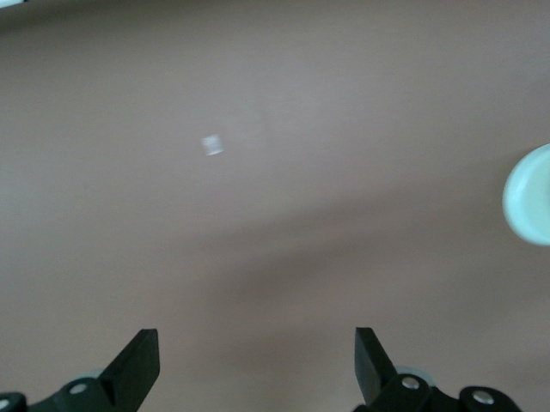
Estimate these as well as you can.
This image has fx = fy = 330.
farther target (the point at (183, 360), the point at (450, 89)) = The point at (183, 360).
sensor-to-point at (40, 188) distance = 57.4 cm.
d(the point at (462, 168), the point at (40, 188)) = 72.8 cm.
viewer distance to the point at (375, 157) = 56.2 cm.
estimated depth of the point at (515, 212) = 57.5 cm.
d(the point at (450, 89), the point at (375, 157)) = 16.1 cm.
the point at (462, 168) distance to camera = 56.5 cm.
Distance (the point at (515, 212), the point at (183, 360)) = 66.1 cm.
